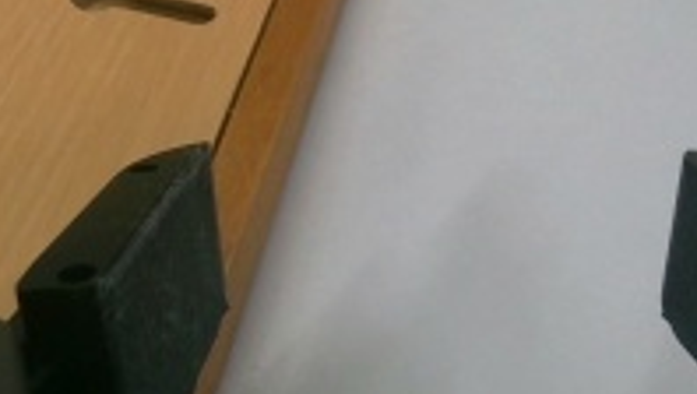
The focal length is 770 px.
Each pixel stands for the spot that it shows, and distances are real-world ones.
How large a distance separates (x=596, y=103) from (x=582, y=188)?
0.080 feet

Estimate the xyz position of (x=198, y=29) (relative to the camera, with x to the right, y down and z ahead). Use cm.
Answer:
(-2.8, -3.2, 15.0)

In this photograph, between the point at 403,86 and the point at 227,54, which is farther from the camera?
the point at 403,86

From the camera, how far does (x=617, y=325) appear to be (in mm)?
140

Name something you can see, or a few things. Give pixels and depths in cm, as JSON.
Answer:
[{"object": "board", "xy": [5, 65], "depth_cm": 14.5}]

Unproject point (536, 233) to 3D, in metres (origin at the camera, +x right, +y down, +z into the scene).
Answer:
(0.038, 0.007, 0.150)

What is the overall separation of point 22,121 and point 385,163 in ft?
0.223

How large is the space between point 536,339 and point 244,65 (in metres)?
0.074

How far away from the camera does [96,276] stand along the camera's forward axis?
7.4 cm

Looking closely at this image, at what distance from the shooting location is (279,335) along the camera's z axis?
0.448ft

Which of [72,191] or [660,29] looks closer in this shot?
[72,191]

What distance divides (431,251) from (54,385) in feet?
0.280

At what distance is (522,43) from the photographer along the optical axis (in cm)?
17.9

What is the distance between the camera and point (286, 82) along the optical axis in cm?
14.5

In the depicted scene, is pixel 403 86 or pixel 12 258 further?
pixel 403 86

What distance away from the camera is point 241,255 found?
0.131 metres

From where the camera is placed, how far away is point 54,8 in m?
0.152

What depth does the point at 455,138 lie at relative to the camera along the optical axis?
0.163 m
